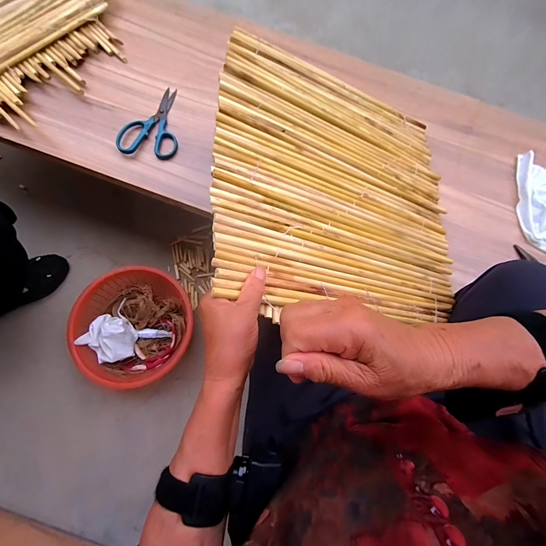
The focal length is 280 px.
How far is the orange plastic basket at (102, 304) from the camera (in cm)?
68.6
